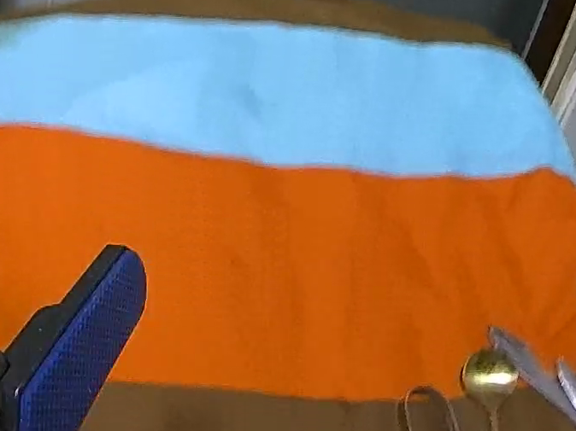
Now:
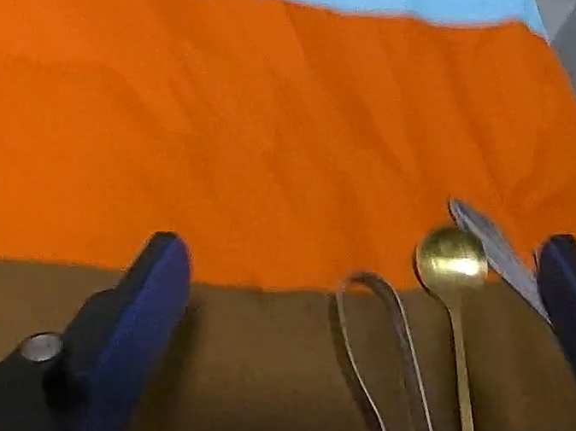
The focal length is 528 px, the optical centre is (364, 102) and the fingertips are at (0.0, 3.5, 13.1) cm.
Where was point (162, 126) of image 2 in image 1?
[261, 281]
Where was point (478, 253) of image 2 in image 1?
[510, 368]
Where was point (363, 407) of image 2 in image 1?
out of view
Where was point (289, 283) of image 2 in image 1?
[366, 395]
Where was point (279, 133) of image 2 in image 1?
[354, 283]
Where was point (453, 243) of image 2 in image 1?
[491, 361]
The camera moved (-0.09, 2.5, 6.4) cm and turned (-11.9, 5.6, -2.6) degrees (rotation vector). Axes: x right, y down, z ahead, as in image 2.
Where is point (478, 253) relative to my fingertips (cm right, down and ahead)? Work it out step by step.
Same point in image 1: (510, 368)
Lens distortion: too large to triangulate
Depth by eye ≈ 18.7 cm
Right of the camera ≈ 4.2 cm
Down from the camera ≈ 5.6 cm
Offset = (right, down, depth) - fingertips = (4.2, 5.6, 18.7) - (0.0, 3.5, 13.1) = (4.2, 2.1, 5.6) cm
Between the fingers? no
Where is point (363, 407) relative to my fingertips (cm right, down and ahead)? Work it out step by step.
Same point in image 1: out of view, so can't triangulate
Depth by eye ≈ 14.1 cm
Right of the camera ≈ 0.0 cm
Down from the camera ≈ 9.3 cm
Offset = (right, down, depth) - fingertips = (0.0, 9.3, 14.1) - (0.0, 3.5, 13.1) = (0.0, 5.8, 1.0) cm
Between the fingers? no
